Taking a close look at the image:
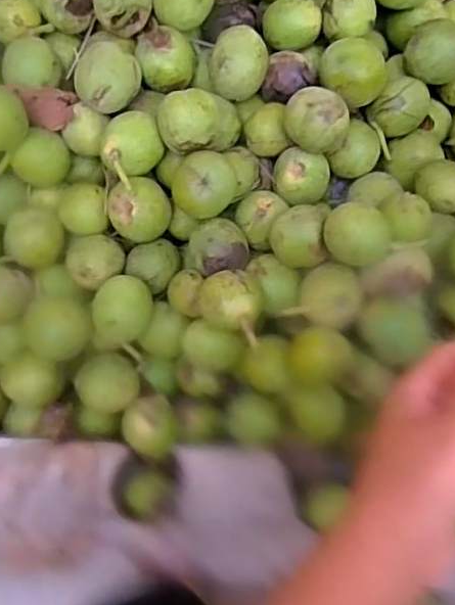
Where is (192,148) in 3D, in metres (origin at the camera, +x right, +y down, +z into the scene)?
(-0.025, -0.111, 0.423)

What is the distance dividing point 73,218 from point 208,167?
112 millimetres

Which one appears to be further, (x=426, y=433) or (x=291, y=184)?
(x=291, y=184)

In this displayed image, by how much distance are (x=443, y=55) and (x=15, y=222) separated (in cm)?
33.8

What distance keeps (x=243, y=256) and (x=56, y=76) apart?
0.658 ft

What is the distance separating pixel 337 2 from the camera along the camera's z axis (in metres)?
0.435

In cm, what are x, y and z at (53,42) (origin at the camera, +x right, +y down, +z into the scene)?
(-13.9, -20.9, 46.5)

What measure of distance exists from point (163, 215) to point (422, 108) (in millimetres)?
214

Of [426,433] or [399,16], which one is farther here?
[399,16]

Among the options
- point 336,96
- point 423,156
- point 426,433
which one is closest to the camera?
point 426,433

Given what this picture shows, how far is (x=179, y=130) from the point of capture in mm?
406

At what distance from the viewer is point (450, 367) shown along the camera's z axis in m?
0.316

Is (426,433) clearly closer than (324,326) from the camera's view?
Yes

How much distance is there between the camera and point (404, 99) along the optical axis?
440mm

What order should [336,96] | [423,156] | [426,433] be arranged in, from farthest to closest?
[423,156] > [336,96] > [426,433]

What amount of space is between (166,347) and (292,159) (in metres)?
0.173

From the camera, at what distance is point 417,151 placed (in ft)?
1.507

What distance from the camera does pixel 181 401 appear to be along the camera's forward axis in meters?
0.472

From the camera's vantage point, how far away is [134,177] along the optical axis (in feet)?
1.375

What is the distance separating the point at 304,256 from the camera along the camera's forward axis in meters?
0.414

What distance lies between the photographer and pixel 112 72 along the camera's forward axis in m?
0.411

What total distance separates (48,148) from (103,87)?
0.063 meters

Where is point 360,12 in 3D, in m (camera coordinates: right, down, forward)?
(0.099, -0.216, 0.436)
